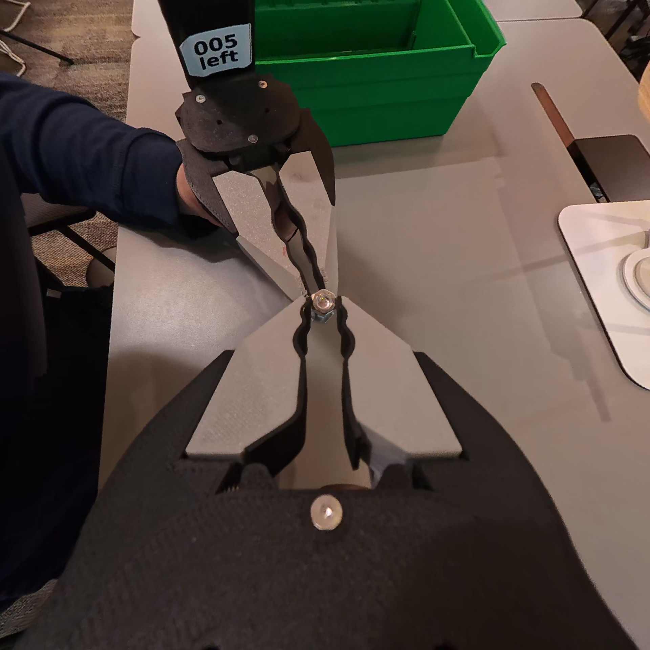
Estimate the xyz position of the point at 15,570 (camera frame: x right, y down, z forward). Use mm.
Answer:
(-310, 246, 274)

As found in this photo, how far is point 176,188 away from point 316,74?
0.17m

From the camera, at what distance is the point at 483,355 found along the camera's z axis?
27.8 centimetres

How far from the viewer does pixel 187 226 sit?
289 millimetres

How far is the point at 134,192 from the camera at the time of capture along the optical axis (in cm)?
25.7

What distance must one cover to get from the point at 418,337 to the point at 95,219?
148.3cm

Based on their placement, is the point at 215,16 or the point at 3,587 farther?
the point at 3,587

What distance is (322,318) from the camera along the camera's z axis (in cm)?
15.0

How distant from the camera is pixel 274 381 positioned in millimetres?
83

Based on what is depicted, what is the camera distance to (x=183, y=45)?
144mm

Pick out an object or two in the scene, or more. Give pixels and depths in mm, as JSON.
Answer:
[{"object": "green bin", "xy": [387, 88], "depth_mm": 291}, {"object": "nut", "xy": [323, 301], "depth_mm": 141}]

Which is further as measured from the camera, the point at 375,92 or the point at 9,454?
the point at 375,92

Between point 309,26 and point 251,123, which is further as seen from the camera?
point 309,26

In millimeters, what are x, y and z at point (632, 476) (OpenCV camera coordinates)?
(280, 138, 248)

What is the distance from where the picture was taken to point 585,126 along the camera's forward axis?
39.2cm

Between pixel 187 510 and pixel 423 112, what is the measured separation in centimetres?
42.9

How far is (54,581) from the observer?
0.76m
